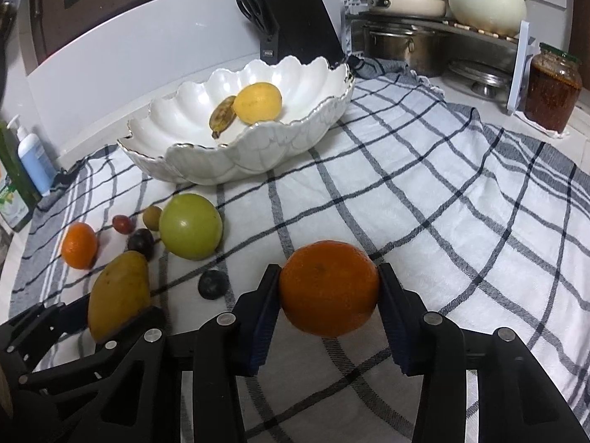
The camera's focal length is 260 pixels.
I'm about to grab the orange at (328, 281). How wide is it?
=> Just about 41 mm.
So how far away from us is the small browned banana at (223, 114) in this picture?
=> Estimated at 310 mm.
